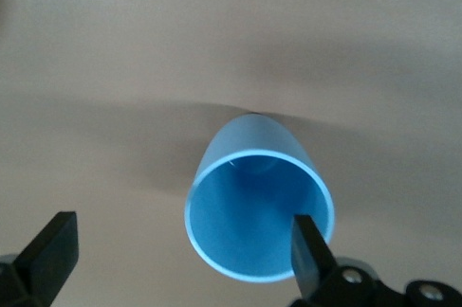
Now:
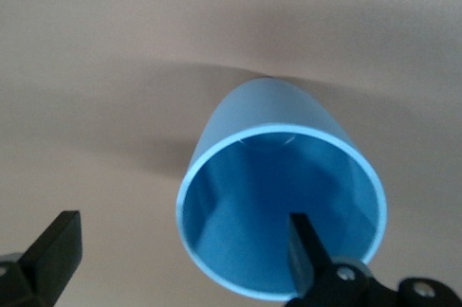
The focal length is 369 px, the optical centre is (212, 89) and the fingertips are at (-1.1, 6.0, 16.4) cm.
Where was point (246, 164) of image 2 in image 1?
[235, 180]
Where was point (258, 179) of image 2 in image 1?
[245, 194]
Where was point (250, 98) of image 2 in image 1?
[241, 128]
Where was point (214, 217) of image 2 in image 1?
[211, 220]
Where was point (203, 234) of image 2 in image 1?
[203, 231]
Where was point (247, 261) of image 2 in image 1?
[237, 253]
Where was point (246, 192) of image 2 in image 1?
[235, 204]
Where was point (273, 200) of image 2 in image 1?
[257, 210]
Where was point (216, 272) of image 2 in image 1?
[214, 260]
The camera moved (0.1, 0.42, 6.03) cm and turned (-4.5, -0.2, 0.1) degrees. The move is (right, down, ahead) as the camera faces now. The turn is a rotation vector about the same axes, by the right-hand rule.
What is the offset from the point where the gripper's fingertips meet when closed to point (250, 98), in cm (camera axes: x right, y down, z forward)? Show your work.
In image 1: (241, 128)
Lens distortion: small
With the camera's turn undone = (241, 128) rotated by (4.5, 0.2, -0.1) degrees = (242, 99)
Disparity in x = 242 - 250 = -8 px, too small to triangulate
Depth by eye ≈ 18.0 cm
Right of the camera = (x - centre x) · depth / focal length = (250 - 212) · 18.0 / 369 = 1.9 cm
Down from the camera = (y - centre y) · depth / focal length = (98 - 89) · 18.0 / 369 = 0.4 cm
From the fingertips = (right, down, depth) - fingertips = (1.9, 0.4, 18.0) - (-1.1, 6.0, 16.4) = (3.0, -5.6, 1.6) cm
Between the fingers? no
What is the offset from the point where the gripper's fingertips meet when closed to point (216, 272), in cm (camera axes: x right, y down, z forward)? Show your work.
In image 1: (214, 260)
Lens distortion: small
With the camera's turn undone = (214, 260) rotated by (4.5, 0.2, -0.1) degrees = (215, 226)
Disparity in y = 226 - 272 = -46 px
Pixels from centre = 226 - 89 = 137 px
Depth = (focal length · move down - pixels from centre · move ahead) / disparity = (369 · 0.42 - 137 · 6.03) / (-46) = (154.98 - 826.11) / (-46) = -671.13 / (-46) = 14.6 cm
Right of the camera = (x - centre x) · depth / focal length = (216 - 212) · 14.6 / 369 = 0.2 cm
Down from the camera = (y - centre y) · depth / focal length = (272 - 89) · 14.6 / 369 = 7.2 cm
From the fingertips = (right, down, depth) - fingertips = (0.2, 7.2, 14.6) - (-1.1, 6.0, 16.4) = (1.3, 1.2, -1.8) cm
Between the fingers? maybe
